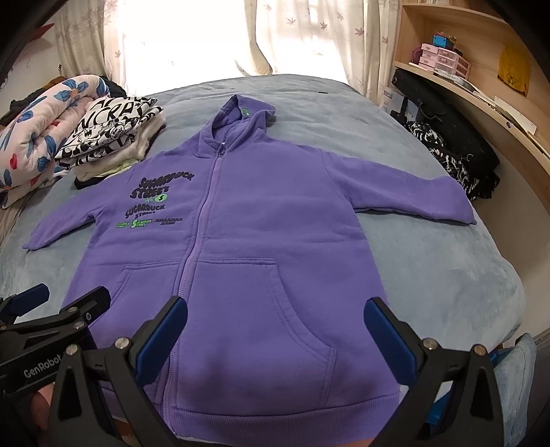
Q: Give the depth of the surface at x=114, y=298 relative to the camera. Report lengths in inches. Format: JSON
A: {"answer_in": 8.7}
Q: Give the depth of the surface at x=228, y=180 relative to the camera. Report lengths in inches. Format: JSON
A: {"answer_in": 15.1}
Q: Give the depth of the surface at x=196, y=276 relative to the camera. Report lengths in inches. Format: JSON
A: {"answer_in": 9.9}
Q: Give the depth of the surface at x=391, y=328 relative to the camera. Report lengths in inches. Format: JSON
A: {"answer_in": 3.0}
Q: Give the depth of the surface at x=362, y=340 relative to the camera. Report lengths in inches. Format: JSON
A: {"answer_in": 7.8}
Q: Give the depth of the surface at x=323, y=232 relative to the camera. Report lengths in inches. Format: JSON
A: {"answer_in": 12.0}
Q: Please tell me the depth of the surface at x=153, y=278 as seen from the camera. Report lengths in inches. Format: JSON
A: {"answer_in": 9.8}
